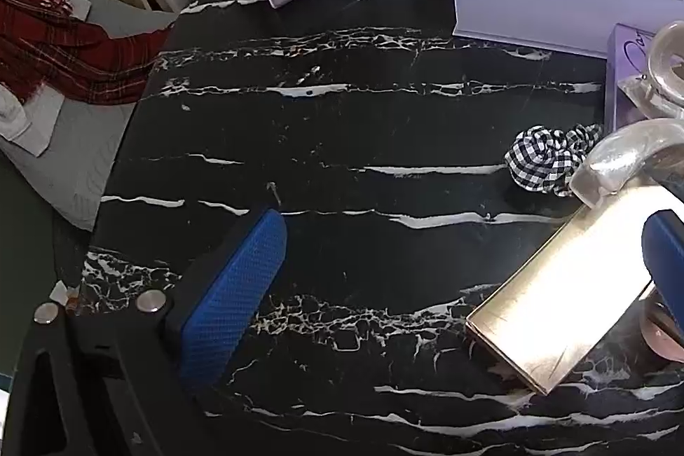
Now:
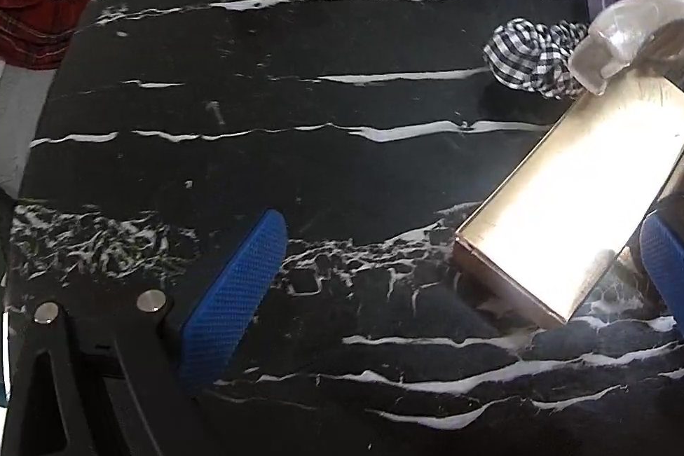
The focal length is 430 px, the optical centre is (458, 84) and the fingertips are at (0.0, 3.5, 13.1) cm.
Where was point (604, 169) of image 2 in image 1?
[595, 272]
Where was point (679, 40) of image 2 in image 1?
[676, 155]
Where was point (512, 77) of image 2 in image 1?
[528, 181]
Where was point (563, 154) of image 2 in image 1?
[560, 259]
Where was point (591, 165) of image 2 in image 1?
[584, 269]
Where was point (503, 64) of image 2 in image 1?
[520, 171]
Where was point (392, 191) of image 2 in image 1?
[423, 271]
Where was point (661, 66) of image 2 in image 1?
[661, 174]
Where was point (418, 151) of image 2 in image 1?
[446, 238]
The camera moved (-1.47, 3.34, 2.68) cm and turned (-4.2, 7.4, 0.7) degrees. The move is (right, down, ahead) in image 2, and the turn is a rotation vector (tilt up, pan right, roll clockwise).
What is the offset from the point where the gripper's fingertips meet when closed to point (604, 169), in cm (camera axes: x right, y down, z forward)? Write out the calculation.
Match in image 1: (595, 272)
Lens distortion: too large to triangulate
Estimated depth ≈ 13.7 cm
Right of the camera ≈ 4.9 cm
Down from the camera ≈ 2.8 cm
From the fingertips = (right, down, depth) − fingertips = (4.9, 2.8, 13.7) − (0.0, 3.5, 13.1) = (4.9, -0.7, 0.6) cm
Would the fingertips close on that exact spot? maybe
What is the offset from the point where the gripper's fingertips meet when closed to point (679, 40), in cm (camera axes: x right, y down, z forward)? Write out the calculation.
Match in image 1: (676, 155)
Lens distortion: too large to triangulate
Estimated depth ≈ 14.6 cm
Right of the camera ≈ 8.3 cm
Down from the camera ≈ -1.6 cm
From the fingertips = (right, down, depth) − fingertips = (8.3, -1.6, 14.6) − (0.0, 3.5, 13.1) = (8.3, -5.1, 1.5) cm
Would the fingertips close on that exact spot? no
